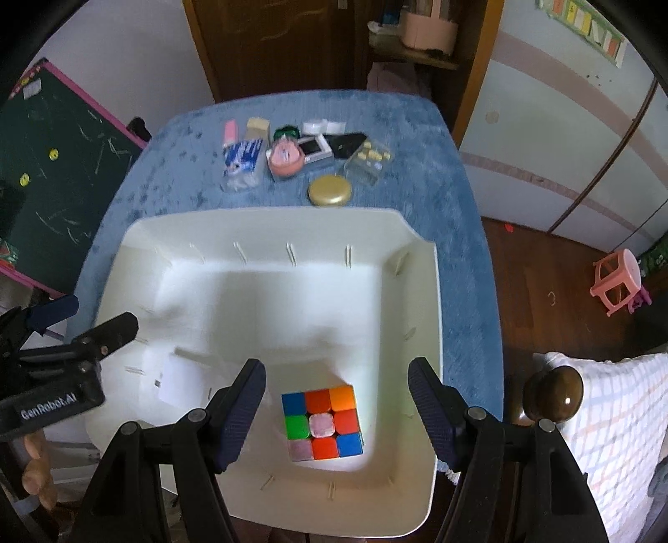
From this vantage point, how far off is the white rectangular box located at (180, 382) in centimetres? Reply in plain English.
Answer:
Looking through the camera, the white rectangular box located at (180, 382) is about 19.6 centimetres away.
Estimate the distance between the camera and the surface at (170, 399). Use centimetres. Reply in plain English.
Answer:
In camera coordinates, the surface at (170, 399) has a depth of 19.0 centimetres.
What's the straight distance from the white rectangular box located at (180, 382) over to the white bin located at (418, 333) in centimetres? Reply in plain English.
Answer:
A string stretched from the white rectangular box located at (180, 382) to the white bin located at (418, 333) would measure 21.5 centimetres.
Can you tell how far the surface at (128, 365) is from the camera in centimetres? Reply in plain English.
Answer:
From the look of it, the surface at (128, 365) is 20.5 centimetres from the camera.
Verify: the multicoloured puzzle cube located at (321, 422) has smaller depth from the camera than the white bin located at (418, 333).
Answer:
yes
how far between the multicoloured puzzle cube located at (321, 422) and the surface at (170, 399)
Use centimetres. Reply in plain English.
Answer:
The segment joining the multicoloured puzzle cube located at (321, 422) and the surface at (170, 399) has a length of 14.8 centimetres.
